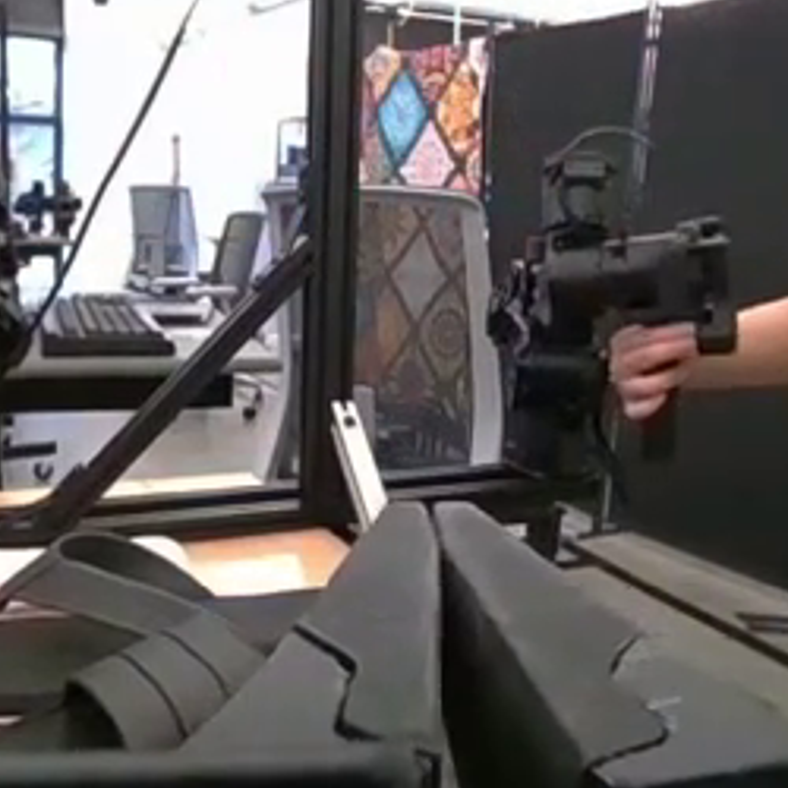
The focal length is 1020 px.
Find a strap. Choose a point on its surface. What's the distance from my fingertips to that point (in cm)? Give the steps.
Where the fingertips would meet: pixel (431, 536), depth ≈ 11.0 cm
Strap: pixel (171, 679), depth ≈ 43.3 cm
Ahead = object depth − fingertip depth = 43.3 − 11.0 = 32.3 cm
Right of the fingertips ≈ -8.0 cm
Down from the fingertips ≈ 11.8 cm
Total distance = √(ahead² + right² + down²) = √(32.3² + (-8.0)² + 11.8²) = 35.3 cm
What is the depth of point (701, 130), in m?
3.074
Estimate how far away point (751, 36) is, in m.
2.919
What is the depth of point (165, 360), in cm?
134.4
